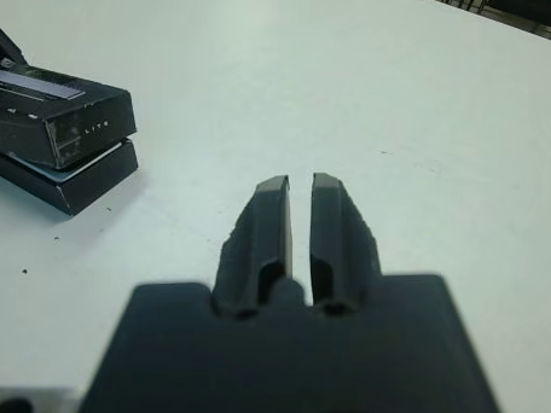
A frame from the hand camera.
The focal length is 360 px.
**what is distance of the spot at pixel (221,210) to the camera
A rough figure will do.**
8 inches

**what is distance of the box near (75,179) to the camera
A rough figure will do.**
7 inches

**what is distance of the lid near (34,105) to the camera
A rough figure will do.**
7 inches

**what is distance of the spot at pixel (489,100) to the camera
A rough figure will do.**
13 inches

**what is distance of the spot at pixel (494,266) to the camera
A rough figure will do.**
8 inches

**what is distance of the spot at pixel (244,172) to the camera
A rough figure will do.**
9 inches

